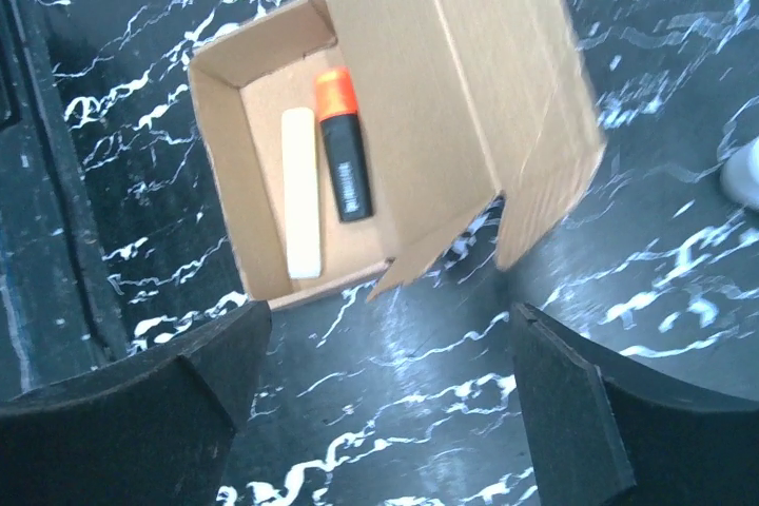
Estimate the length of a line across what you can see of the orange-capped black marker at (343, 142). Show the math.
Physical size ≈ 10.7 cm
Opposite edges: (329, 70), (359, 219)
Size in the image = sqrt((359 - 329)^2 + (219 - 70)^2) = 152 px
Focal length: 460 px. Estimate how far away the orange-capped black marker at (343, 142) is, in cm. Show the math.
Distance = focal length * physical size / size in the image = 460 * 10.7 / 152 = 32.4 cm
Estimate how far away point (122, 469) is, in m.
0.072
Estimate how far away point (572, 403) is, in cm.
9.3
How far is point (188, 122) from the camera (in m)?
0.364
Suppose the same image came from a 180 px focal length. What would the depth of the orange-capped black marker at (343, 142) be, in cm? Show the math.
Distance = focal length * physical size / size in the image = 180 * 10.7 / 152 = 12.7 cm
